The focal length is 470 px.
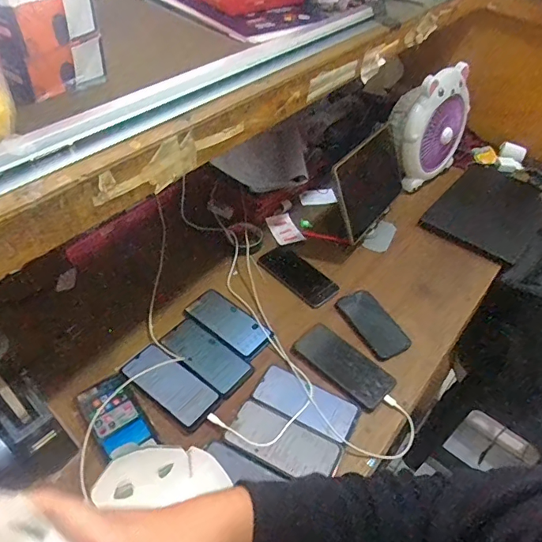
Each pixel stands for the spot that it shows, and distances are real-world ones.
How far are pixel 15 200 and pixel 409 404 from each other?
62.5cm

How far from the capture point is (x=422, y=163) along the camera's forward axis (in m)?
1.108

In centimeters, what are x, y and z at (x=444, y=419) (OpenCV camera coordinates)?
(45.4, 38.8, 123.0)

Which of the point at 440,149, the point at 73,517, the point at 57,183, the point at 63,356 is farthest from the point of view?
the point at 440,149

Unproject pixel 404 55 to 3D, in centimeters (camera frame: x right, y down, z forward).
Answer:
(27.9, -45.1, 98.4)

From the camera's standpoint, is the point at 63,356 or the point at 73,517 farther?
the point at 63,356

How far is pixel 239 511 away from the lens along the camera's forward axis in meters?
0.311

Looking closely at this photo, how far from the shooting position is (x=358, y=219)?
99.1cm

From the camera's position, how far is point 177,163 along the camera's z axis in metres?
0.560

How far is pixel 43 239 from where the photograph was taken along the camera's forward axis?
0.461m

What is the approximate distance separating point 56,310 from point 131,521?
56.0cm

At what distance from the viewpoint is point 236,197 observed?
96.5 centimetres

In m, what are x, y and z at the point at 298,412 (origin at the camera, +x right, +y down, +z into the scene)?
(0.041, 0.216, 0.714)

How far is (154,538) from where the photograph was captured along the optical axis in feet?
0.906

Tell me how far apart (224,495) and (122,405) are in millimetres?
435

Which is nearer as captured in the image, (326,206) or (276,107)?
(276,107)

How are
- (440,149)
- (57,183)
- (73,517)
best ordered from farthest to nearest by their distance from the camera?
(440,149)
(57,183)
(73,517)

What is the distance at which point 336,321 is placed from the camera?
0.840m

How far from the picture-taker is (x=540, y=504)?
0.279m

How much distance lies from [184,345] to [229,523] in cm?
50.0

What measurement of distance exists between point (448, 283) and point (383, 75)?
506 mm

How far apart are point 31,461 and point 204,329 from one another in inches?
12.44

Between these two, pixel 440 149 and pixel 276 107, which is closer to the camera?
pixel 276 107
